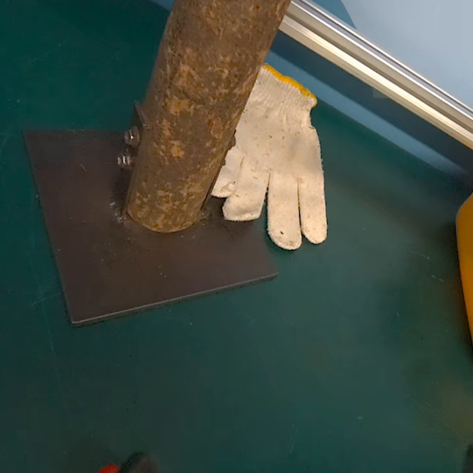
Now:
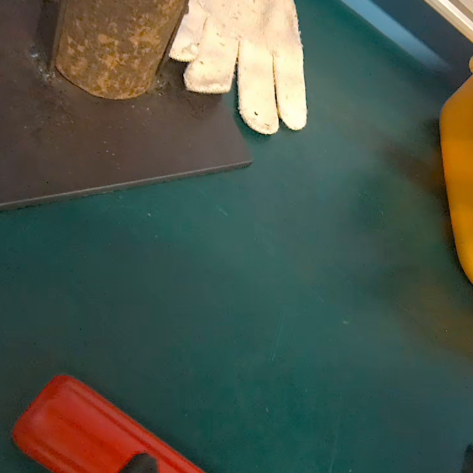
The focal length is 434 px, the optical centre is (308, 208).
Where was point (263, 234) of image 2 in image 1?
[286, 338]
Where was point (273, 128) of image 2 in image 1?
[296, 244]
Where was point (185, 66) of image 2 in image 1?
[224, 200]
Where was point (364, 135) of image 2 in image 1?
[380, 243]
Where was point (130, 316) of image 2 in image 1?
[172, 411]
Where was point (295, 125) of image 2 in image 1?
[316, 239]
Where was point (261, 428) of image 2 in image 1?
out of view
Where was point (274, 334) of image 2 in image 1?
[293, 429]
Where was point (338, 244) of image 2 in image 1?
[354, 346]
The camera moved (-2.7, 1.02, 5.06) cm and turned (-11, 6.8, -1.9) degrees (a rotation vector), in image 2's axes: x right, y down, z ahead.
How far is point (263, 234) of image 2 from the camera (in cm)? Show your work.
Match in image 1: (286, 338)
Lens distortion: small, but non-square pixels can throw off triangulation
Estimated depth ≈ 25.2 cm
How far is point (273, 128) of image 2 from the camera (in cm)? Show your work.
Match in image 1: (296, 244)
Lens distortion: small, but non-square pixels can throw off triangulation
Estimated depth ≈ 28.9 cm
